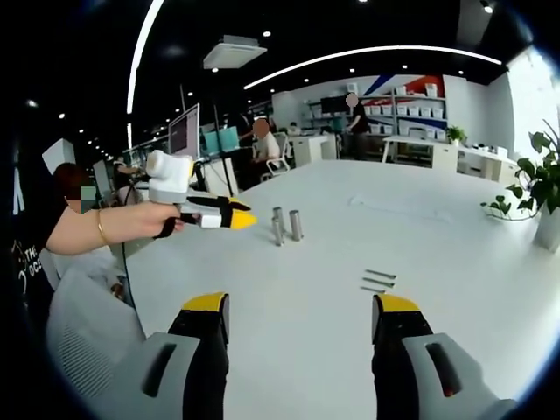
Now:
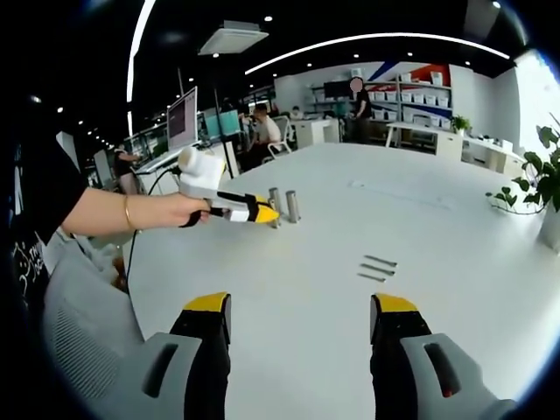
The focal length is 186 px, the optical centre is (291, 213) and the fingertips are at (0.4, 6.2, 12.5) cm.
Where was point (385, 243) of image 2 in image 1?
[384, 257]
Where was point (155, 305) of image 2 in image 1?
[159, 318]
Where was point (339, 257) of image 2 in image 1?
[341, 272]
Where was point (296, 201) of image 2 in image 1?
[299, 220]
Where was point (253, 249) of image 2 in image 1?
[257, 265]
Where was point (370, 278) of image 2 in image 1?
[370, 290]
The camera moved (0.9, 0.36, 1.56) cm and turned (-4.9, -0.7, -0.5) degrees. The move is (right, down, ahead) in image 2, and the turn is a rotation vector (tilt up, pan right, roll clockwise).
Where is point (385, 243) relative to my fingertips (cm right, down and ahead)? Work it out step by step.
Match in image 1: (384, 257)
Lens distortion: too large to triangulate
Depth by eye ~ 28.3 cm
Right of the camera ~ 15.8 cm
Down from the camera ~ 5.0 cm
Offset = (right, down, depth) - fingertips = (15.8, 5.0, 28.3) - (0.4, 6.2, 12.5) = (15.4, -1.2, 15.8) cm
Between the fingers? no
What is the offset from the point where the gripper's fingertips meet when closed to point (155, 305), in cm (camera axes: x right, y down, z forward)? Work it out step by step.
Match in image 1: (159, 318)
Lens distortion: too large to triangulate
Depth by eye ~ 21.5 cm
Right of the camera ~ -22.3 cm
Down from the camera ~ 15.1 cm
Offset = (right, down, depth) - fingertips = (-22.3, 15.1, 21.5) - (0.4, 6.2, 12.5) = (-22.7, 8.9, 9.0) cm
Between the fingers? no
